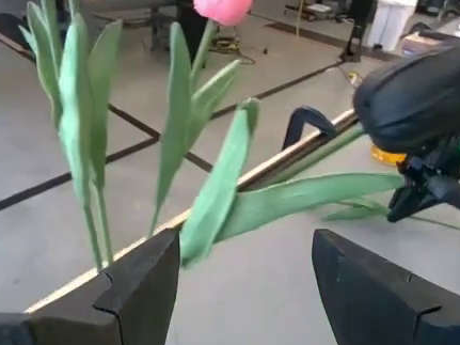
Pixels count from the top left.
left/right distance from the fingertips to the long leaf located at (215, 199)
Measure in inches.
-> 0.5 inches left.
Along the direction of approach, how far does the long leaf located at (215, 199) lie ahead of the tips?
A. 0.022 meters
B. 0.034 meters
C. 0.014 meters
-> B
